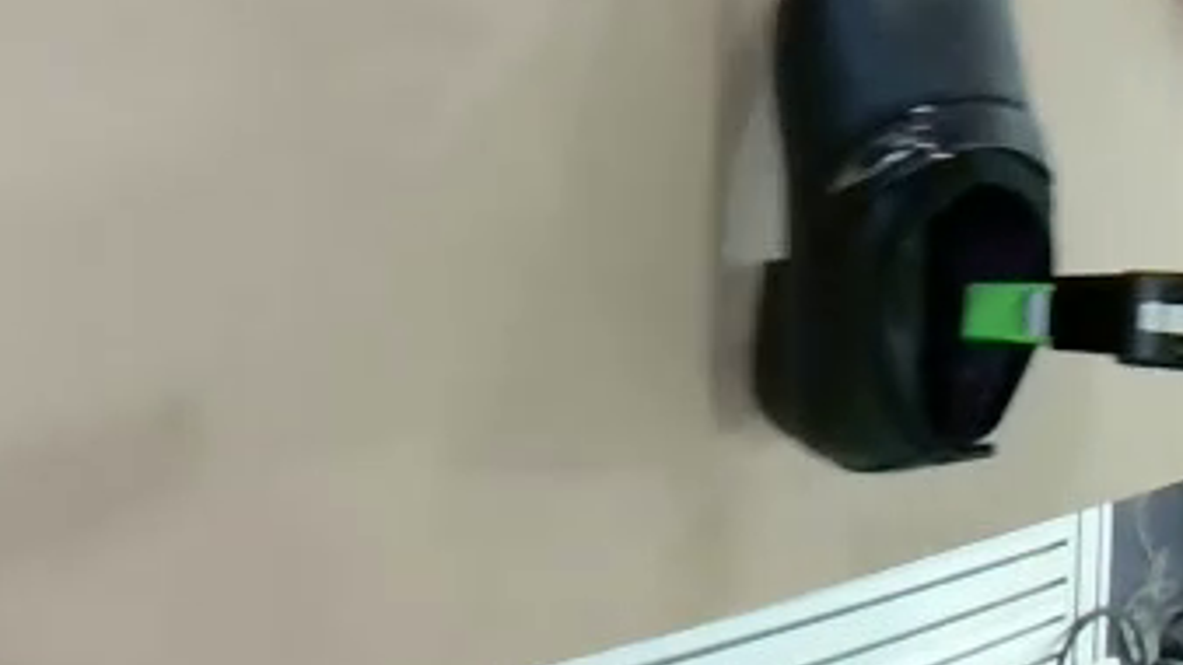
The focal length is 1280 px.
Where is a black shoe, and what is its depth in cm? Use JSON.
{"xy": [908, 131], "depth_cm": 43.5}
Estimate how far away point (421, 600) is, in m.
0.454
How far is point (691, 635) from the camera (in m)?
0.715
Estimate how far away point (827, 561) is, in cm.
57.7
